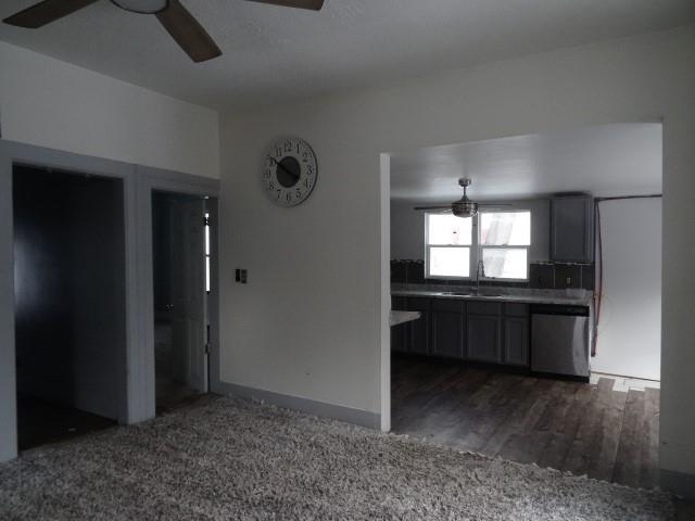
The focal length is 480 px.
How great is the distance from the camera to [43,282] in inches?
158

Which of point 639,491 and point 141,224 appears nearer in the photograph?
point 639,491

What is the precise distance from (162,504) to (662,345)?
2.69 m

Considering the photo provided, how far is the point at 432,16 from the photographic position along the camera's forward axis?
7.72ft

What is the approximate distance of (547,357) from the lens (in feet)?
17.5

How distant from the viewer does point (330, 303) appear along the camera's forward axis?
360 centimetres

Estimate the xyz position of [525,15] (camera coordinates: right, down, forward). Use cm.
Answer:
(87, -120, 234)

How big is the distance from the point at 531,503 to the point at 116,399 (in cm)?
287

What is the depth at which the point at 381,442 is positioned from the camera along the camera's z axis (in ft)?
10.3

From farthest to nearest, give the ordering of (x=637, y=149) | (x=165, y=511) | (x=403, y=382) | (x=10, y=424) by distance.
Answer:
(x=403, y=382) > (x=637, y=149) > (x=10, y=424) > (x=165, y=511)

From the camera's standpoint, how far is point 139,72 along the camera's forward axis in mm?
3162

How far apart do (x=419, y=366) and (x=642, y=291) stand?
274 centimetres

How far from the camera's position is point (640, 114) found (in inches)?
99.6

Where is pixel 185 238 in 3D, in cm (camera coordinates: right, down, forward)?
(-149, -20, 441)

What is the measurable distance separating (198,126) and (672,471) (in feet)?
13.0

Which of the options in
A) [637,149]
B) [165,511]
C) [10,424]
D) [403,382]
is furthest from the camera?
[403,382]

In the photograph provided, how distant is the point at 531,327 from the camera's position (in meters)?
5.49

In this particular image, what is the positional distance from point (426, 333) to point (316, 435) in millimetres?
3108

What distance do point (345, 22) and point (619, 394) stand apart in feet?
14.3

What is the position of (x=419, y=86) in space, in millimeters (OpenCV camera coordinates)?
(482, -1164, 3199)

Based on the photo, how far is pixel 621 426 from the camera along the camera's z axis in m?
3.75

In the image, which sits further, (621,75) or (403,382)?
(403,382)

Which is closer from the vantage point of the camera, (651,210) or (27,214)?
(27,214)
